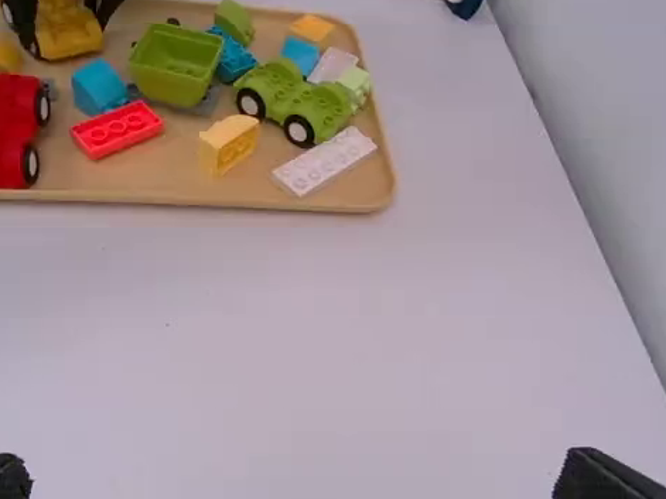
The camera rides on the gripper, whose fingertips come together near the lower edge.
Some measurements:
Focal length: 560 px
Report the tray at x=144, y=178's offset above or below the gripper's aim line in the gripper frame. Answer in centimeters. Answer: down 4.2 centimeters
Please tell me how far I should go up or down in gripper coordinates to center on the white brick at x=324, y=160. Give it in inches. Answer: down 1.5 inches
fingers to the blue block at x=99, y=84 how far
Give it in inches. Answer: approx. 16.4 inches
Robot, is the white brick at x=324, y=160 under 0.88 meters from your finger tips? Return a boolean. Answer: true
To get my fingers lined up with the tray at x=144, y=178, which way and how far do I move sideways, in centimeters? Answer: left 11.4 centimeters
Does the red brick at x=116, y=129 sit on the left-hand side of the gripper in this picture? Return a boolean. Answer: true
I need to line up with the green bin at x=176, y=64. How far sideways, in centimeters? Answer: left 10.2 centimeters
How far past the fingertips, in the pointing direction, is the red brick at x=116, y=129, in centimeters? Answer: approx. 37.2 centimeters
